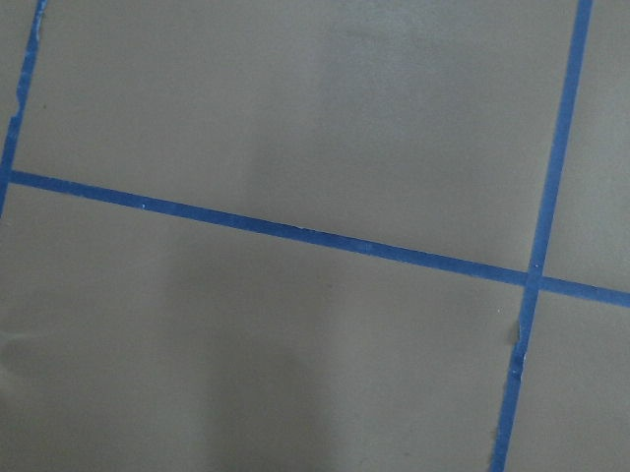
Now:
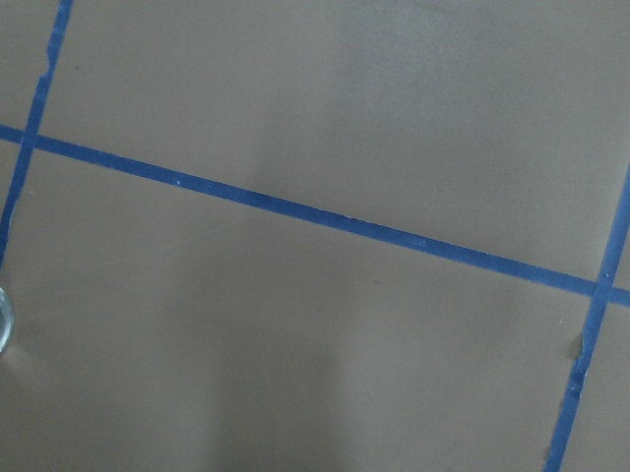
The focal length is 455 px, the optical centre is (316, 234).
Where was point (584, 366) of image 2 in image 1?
[522, 350]
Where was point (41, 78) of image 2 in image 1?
[12, 118]
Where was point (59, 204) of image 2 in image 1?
[35, 232]
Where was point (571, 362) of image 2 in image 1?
[510, 347]
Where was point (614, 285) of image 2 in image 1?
[543, 274]
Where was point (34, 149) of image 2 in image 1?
[9, 184]
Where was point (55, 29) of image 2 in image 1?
[23, 73]
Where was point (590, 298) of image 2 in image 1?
[522, 287]
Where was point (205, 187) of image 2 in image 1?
[168, 208]
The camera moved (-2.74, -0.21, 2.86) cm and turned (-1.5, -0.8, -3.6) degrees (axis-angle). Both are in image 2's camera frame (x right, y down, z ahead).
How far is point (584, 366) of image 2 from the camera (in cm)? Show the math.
Same point in image 1: (522, 350)
Lens distortion: small
Corrected for the turn = (522, 350) rotated by (1.5, 0.8, 3.6) degrees = (521, 351)
Disparity in x = 521 - 584 = -63 px
Pixels from centre = 521 - 316 = 205 px
Depth = (focal length × move right - pixels from centre × move ahead) / disparity = (455 × (-2.74) - 205 × 2.86) / (-63) = (-1246.7 - 586.3) / (-63) = -1833 / (-63) = 29.1 cm
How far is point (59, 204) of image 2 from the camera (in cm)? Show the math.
Same point in image 1: (35, 232)
Lens distortion: small
Corrected for the turn = (35, 232) rotated by (1.5, 0.8, 3.6) degrees = (44, 203)
Disparity in x = 44 - 59 = -15 px
Pixels from centre = 44 - 316 = -272 px
Depth = (focal length × move right - pixels from centre × move ahead) / disparity = (455 × (-2.74) - (-272) × 2.86) / (-15) = (-1246.7 - (-777.92)) / (-15) = -468.78 / (-15) = 31.3 cm
